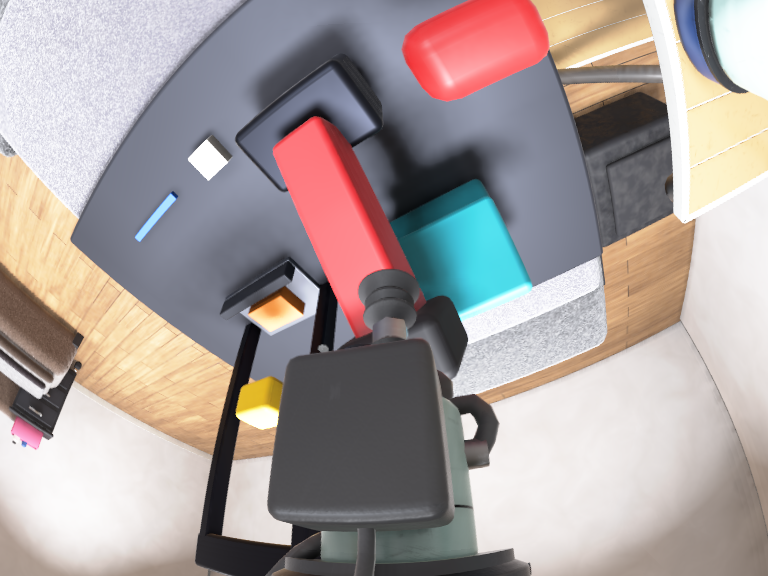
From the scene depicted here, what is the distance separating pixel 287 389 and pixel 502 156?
0.455 m

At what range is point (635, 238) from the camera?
5.148 ft

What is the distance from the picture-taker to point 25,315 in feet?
5.405

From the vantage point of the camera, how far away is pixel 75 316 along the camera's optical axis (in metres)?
1.960

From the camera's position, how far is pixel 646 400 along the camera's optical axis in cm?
202.7

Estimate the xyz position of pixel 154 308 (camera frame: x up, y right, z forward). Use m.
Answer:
(-0.046, -0.510, 0.631)

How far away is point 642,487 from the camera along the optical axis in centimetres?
165.4

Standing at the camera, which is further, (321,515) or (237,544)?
(237,544)

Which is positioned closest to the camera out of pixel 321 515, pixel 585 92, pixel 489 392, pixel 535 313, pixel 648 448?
pixel 321 515

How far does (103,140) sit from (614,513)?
3137mm

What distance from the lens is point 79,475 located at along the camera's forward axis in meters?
2.333

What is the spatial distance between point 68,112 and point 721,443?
11.625 ft

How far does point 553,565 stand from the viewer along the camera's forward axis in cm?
166.5

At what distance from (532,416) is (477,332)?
91.01 inches

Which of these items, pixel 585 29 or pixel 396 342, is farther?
pixel 585 29

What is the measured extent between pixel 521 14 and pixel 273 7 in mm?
295

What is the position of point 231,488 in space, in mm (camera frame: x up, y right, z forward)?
(-2873, -2185, 3914)

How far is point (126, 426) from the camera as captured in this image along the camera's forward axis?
3.217m

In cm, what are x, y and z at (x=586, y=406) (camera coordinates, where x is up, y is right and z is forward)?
(-97.8, 167.2, 232.9)

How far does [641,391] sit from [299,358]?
303.5 cm

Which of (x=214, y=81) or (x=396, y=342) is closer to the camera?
(x=396, y=342)

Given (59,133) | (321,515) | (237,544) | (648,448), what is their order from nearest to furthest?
1. (321,515)
2. (237,544)
3. (59,133)
4. (648,448)

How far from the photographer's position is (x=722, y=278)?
4.339ft
